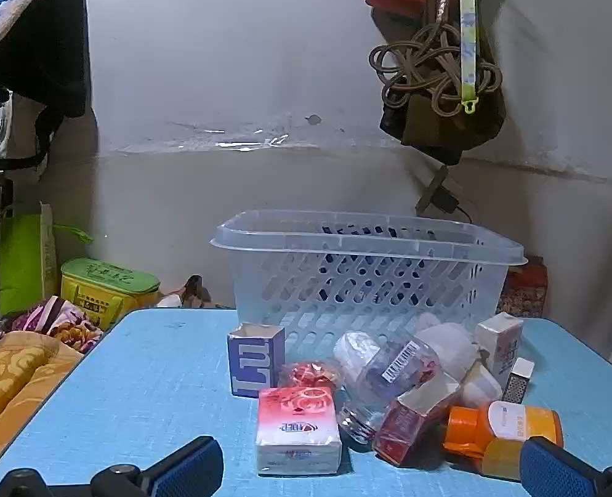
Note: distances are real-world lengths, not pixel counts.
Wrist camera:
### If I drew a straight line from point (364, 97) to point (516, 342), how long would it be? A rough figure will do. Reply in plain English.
Looks like 92cm.

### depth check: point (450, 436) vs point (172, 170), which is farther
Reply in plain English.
Point (172, 170) is the more distant one.

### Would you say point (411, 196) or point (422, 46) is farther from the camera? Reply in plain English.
Point (411, 196) is farther.

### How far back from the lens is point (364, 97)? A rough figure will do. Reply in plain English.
Estimated at 114cm.

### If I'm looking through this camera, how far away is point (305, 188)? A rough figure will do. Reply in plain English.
Looks like 118cm.

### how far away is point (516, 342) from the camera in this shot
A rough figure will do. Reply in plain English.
About 35cm from the camera.

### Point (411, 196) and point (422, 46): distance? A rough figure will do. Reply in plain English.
It's about 41cm.

